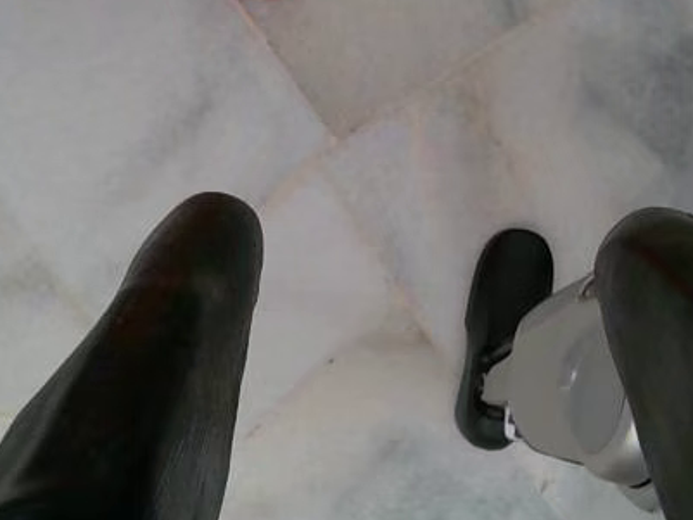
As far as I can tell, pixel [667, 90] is 61.7 cm from the camera.
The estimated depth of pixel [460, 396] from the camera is 62.6 cm.
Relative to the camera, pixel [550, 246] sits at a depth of 62.9 cm.
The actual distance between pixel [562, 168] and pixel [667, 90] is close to 12.2 cm.
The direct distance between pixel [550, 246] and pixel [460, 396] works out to 15.9 cm.
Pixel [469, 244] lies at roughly 63.3 cm from the camera.
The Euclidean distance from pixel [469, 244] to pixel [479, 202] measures 3.9 cm.
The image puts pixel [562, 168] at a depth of 62.6 cm.
